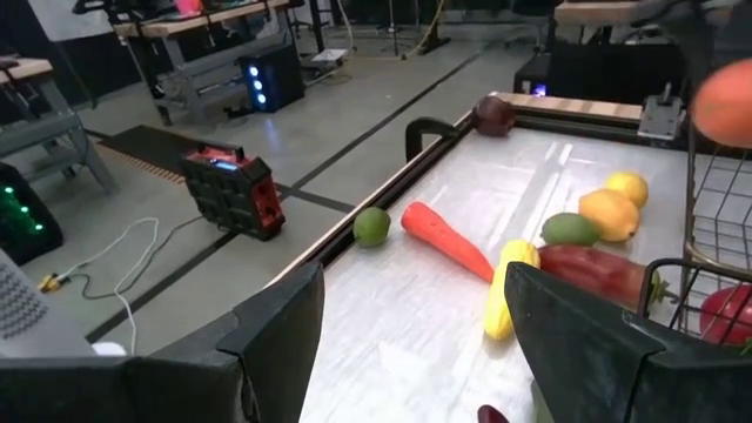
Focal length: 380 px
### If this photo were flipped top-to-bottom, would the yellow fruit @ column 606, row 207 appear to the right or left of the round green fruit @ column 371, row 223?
Right

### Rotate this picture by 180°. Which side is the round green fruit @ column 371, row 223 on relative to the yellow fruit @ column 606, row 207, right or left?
Right

